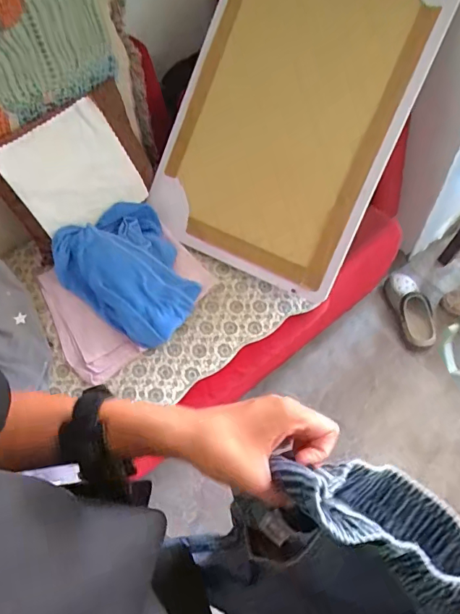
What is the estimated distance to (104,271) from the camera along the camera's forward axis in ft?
3.50

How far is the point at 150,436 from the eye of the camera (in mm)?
340

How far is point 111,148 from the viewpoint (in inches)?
45.73

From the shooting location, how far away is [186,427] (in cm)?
33.8

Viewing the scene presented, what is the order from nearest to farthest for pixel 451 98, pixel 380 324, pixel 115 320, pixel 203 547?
1. pixel 203 547
2. pixel 115 320
3. pixel 451 98
4. pixel 380 324

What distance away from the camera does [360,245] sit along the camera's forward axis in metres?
1.14

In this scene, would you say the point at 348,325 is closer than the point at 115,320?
No

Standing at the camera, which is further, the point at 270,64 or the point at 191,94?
the point at 191,94

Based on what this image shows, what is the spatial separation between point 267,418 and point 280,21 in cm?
84.1

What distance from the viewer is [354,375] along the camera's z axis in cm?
145.2

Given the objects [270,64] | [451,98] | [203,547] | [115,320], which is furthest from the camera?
[451,98]

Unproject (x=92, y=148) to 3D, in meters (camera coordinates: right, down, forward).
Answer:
(-0.340, -0.392, 1.144)

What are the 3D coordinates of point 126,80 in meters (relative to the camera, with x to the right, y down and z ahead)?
(-0.247, -0.542, 1.107)

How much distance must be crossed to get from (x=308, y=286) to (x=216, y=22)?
2.249 feet

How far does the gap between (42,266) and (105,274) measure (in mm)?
261

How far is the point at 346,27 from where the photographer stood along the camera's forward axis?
93.3 centimetres

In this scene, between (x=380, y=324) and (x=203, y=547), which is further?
(x=380, y=324)

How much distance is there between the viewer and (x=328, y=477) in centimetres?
34.1

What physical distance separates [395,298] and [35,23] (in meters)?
1.20

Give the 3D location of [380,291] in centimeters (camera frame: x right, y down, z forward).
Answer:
(48.2, -5.0, 148.2)

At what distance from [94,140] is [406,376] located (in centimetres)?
111.3

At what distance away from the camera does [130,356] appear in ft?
3.53

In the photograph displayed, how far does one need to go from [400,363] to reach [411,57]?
85.0 cm
